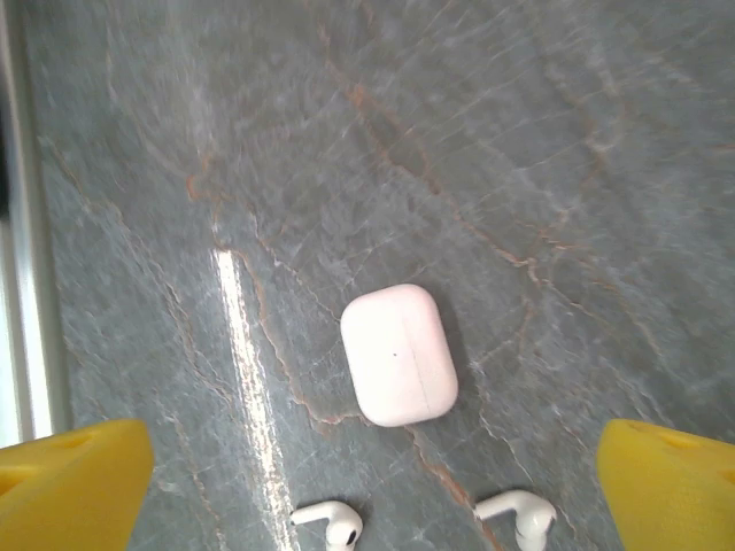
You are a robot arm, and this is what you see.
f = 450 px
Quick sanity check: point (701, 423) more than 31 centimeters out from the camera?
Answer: nope
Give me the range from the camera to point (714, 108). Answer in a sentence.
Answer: From the viewpoint of this photo, point (714, 108) is 21.0 centimeters away.
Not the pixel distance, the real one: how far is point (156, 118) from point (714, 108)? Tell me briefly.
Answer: The estimated distance from point (714, 108) to point (156, 118) is 28.8 centimeters.
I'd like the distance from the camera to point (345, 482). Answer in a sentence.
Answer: From the look of it, point (345, 482) is 20.4 centimeters from the camera.
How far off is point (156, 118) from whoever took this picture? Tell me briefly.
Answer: Looking through the camera, point (156, 118) is about 25.3 centimeters away.
